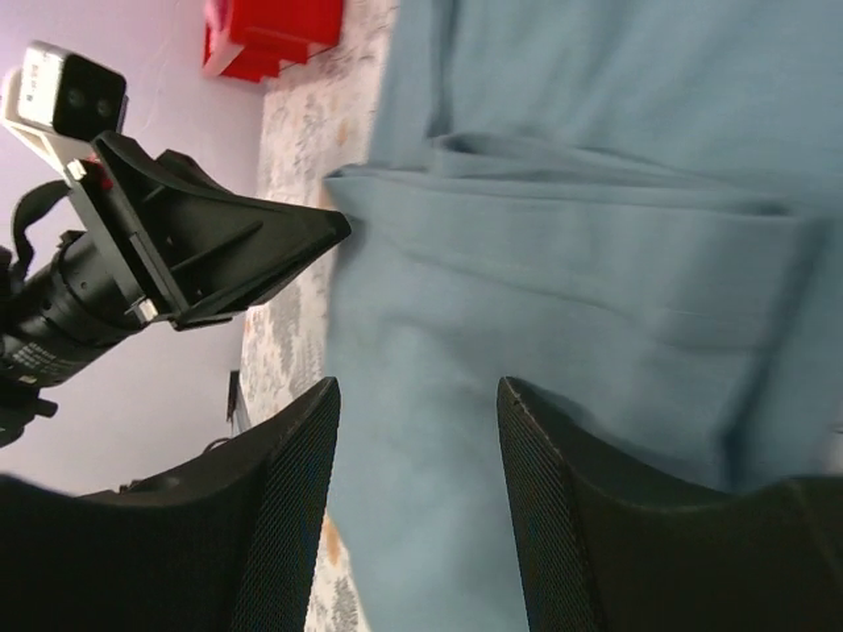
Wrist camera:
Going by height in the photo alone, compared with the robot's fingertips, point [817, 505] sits lower.
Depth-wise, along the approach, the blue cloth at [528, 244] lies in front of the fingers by 0.030 m.
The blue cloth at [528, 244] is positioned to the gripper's right.
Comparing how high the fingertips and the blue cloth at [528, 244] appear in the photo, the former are lower.
